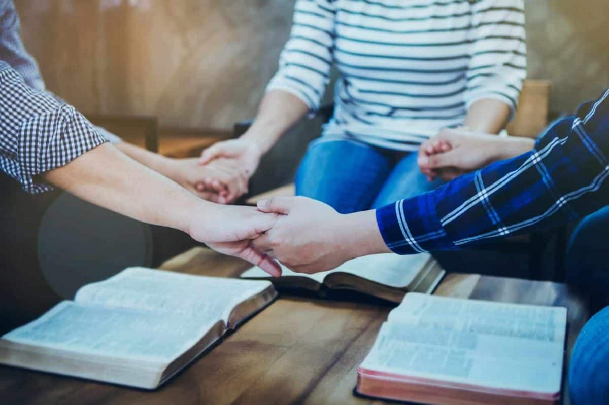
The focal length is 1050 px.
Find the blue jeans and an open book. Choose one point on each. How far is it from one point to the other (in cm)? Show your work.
Blue jeans: at (358, 175), depth ≈ 195.3 cm
Open book: at (365, 277), depth ≈ 149.9 cm
Offset in the image plane ≈ 15.8 cm
Depth offset = 195.3 - 149.9 = 45.4 cm
Distance = sqrt(offset in the image plane^2 + depth offset^2) = sqrt(15.8^2 + 45.4^2) = 48.1 cm
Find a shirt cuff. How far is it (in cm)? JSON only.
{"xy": [53, 144], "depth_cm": 136.2}
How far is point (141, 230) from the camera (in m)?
1.978
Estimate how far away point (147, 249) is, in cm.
204.8
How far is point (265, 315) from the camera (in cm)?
146.1
